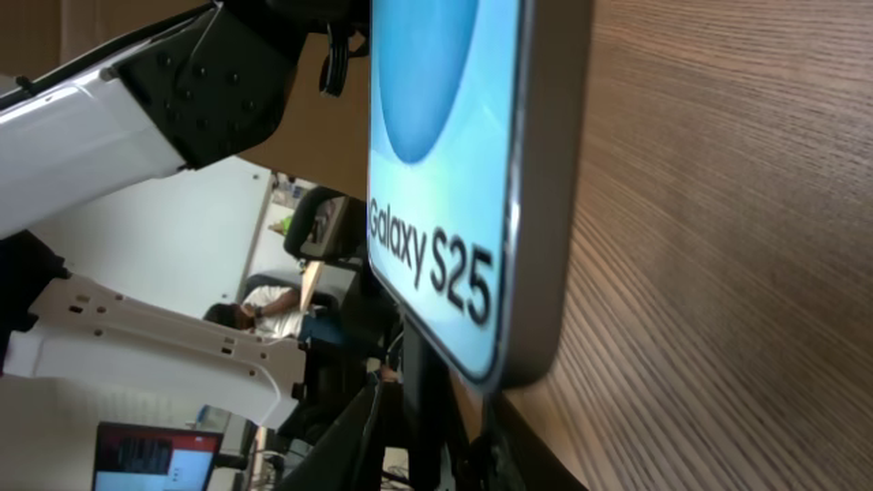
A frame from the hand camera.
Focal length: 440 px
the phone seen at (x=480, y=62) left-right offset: 0.5 centimetres to the right
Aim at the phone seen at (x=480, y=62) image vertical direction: up
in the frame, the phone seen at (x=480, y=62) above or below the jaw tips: above
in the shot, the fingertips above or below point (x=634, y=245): below
